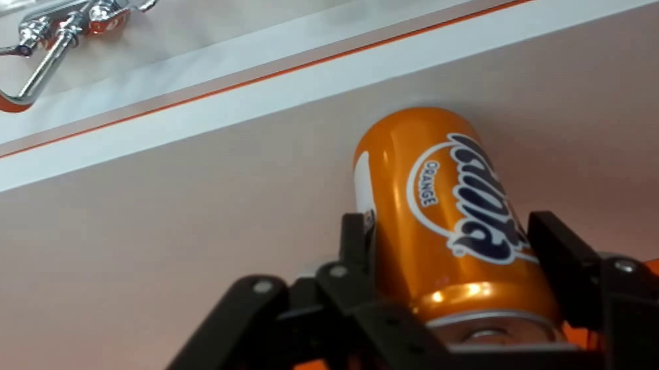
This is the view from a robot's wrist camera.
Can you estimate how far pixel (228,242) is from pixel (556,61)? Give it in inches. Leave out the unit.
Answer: 7.0
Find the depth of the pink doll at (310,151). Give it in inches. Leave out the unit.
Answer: No pink doll in view.
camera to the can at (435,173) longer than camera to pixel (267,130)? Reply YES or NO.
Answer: NO.
